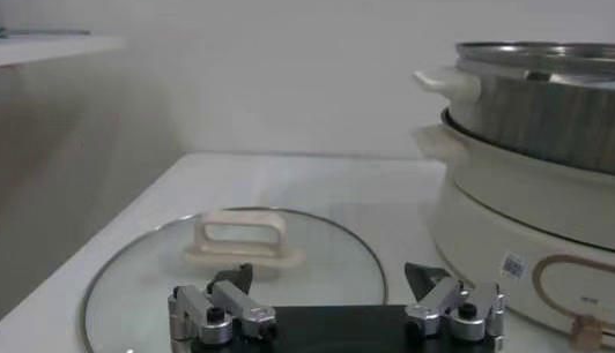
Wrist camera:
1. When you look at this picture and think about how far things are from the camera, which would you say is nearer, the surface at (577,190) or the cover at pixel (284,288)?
The surface at (577,190) is the nearer one.
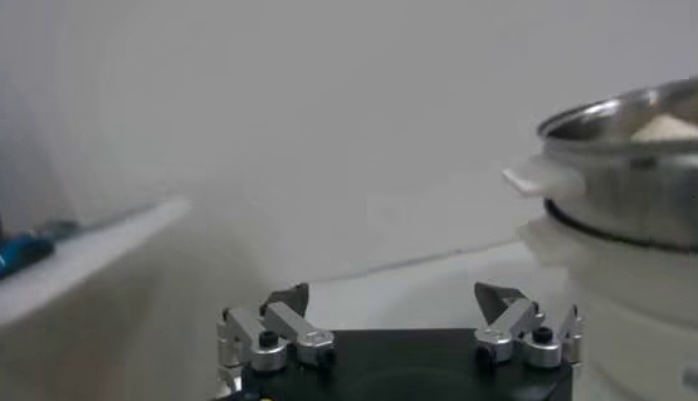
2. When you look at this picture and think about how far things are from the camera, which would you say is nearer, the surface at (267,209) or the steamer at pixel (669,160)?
The steamer at pixel (669,160) is the nearer one.
